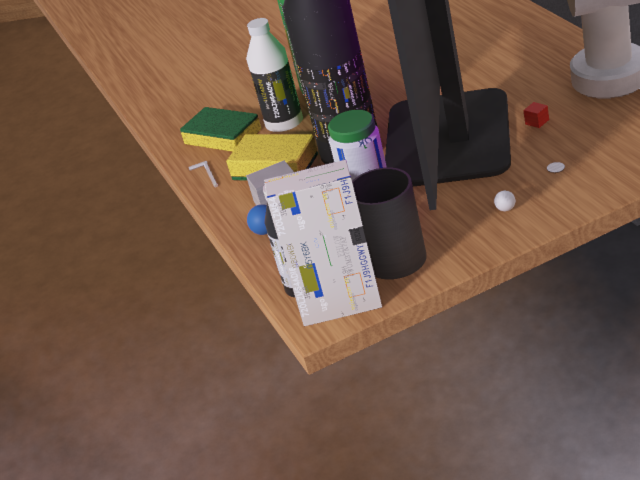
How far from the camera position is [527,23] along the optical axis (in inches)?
74.84

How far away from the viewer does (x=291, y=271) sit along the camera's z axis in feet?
4.476

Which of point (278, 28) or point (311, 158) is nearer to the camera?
point (311, 158)

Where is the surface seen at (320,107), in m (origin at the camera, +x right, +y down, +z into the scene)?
(0.001, -0.178, 1.623)

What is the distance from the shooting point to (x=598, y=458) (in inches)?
92.98

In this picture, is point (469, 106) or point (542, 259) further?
point (469, 106)

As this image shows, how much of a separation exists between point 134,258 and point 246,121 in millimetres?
1569

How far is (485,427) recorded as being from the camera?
2494 millimetres

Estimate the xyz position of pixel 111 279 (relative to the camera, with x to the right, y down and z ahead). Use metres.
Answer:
(-0.556, 0.105, 3.227)

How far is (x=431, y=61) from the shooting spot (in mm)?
1534

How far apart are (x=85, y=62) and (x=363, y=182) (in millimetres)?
875

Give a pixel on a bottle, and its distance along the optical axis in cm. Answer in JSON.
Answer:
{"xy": [272, 78], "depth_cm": 174.3}

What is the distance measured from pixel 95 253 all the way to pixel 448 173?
193.3cm

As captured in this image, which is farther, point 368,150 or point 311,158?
point 311,158

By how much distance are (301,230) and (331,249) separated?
0.044m

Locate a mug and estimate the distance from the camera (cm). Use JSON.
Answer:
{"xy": [390, 222], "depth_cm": 139.9}

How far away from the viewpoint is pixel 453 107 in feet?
5.294

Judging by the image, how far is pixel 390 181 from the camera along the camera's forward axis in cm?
145.0

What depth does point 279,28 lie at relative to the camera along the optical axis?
2084mm
